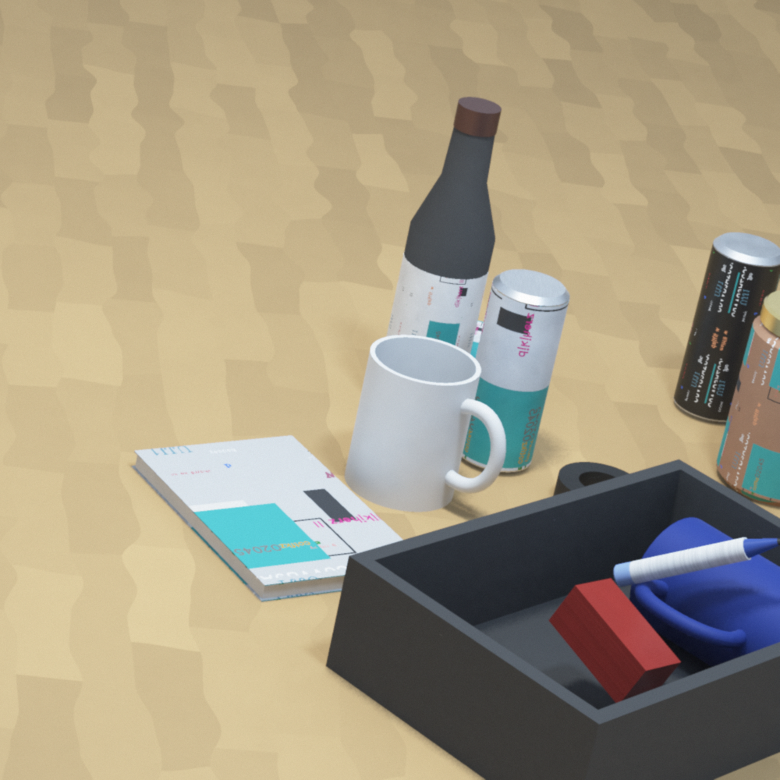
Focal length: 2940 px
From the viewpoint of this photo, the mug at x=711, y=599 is 6 feet away.
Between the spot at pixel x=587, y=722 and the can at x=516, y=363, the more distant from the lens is the can at x=516, y=363.
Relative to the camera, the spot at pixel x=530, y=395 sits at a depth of 7 feet.
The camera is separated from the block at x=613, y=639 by 6 feet.
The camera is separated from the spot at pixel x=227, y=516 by 6 feet.
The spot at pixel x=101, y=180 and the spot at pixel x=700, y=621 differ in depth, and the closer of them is the spot at pixel x=700, y=621.
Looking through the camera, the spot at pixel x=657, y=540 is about 6 feet away.
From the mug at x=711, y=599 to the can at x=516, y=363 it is 1 foot.
